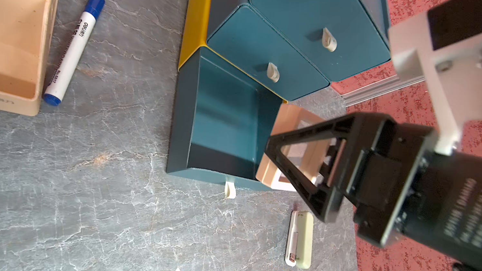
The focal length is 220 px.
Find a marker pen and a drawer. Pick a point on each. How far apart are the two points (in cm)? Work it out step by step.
Marker pen: pixel (56, 89), depth ≈ 22.6 cm
Drawer: pixel (247, 41), depth ≈ 27.4 cm
Offset across the image ≈ 21.8 cm
Depth offset = 27.4 - 22.6 = 4.8 cm
Straight-line distance = √(offset across the image² + depth offset²) = √(21.8² + 4.8²) = 22.3 cm
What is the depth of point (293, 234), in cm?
44.8
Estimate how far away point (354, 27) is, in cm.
23.9
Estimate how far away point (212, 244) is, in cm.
33.7
